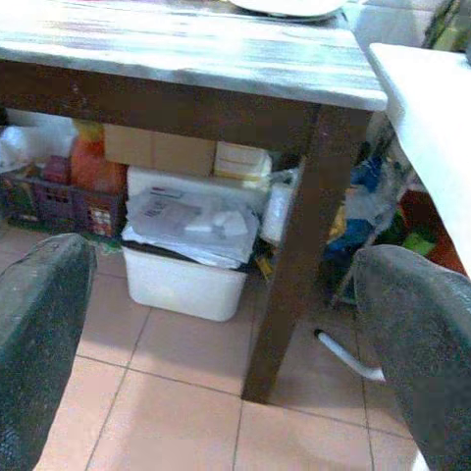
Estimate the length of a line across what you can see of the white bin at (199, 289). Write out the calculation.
Real span ~ 28.2 cm
Opposite edges: (127, 274), (238, 298)
Span in the image = sqrt((238 - 127)**2 + (298 - 274)**2) = 114 px
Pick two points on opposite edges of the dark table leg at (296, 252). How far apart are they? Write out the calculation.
Real span ~ 5.9 cm
Opposite edges: (281, 248), (320, 260)
Span in the image = sqrt((320 - 281)**2 + (260 - 248)**2) = 41 px
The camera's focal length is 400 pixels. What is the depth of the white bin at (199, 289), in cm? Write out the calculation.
Distance = focal length * real span / span in the image = 400 * 28.2 / 114 = 98.9 cm
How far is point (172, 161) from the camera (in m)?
1.049
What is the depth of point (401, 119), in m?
0.465
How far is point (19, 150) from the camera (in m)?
1.171
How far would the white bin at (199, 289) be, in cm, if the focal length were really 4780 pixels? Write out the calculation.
Distance = focal length * real span / span in the image = 4780 * 28.2 / 114 = 1182.4 cm
